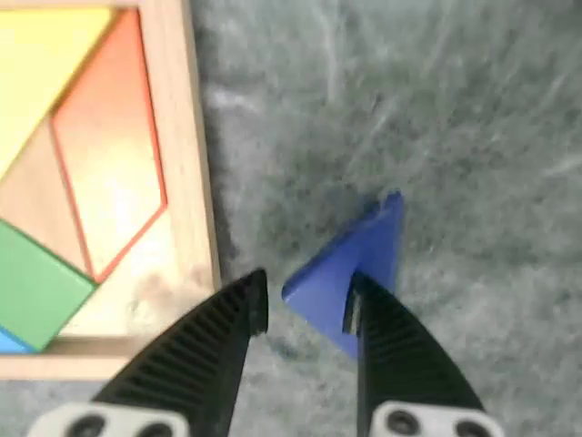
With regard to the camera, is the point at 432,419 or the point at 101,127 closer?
the point at 432,419

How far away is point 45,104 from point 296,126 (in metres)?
0.061

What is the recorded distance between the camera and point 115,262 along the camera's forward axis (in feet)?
0.391

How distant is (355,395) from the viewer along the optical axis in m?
0.149

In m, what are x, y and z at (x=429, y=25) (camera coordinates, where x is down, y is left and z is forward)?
(-0.046, -0.031, 0.098)

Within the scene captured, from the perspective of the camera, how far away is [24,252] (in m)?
0.117

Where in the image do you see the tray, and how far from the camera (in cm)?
(192, 137), 10.3 cm

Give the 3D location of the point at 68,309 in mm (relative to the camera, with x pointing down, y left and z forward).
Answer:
(27, 70, 125)

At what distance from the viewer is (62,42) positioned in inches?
3.67

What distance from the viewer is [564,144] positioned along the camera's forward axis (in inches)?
4.29

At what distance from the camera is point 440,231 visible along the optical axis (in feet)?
0.394

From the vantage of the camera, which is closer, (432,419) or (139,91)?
(432,419)

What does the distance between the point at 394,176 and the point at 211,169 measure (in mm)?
51

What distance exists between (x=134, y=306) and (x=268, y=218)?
2.04 inches

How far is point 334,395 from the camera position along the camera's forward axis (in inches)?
5.89

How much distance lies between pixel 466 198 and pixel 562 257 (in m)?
0.037

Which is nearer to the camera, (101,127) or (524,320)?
(101,127)

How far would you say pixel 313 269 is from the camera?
12.3 centimetres
